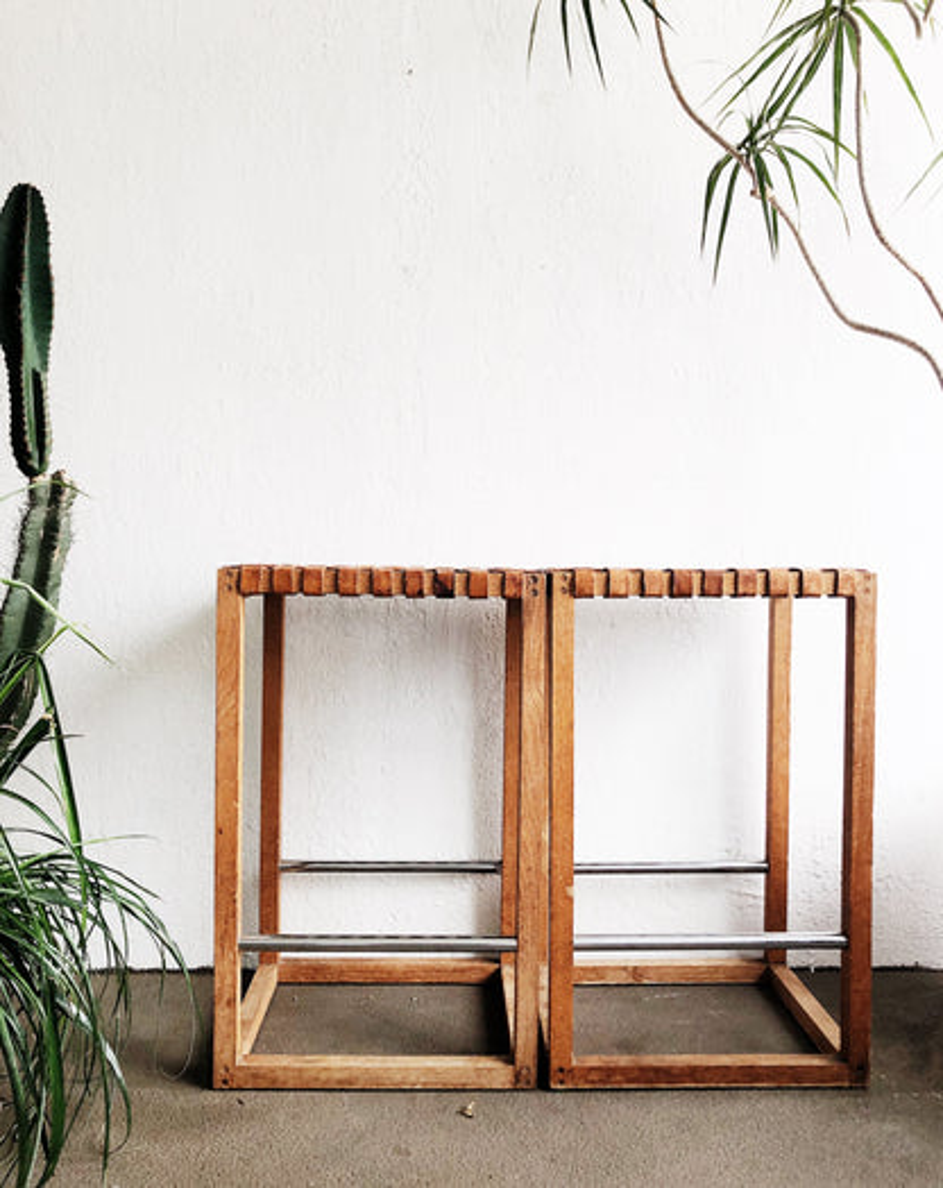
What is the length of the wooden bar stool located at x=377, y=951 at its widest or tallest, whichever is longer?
0.65 meters.
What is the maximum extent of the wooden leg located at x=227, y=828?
0.65 meters.
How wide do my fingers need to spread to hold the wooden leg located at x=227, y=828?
0.03 meters.
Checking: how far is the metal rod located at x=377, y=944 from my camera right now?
2.03 meters.
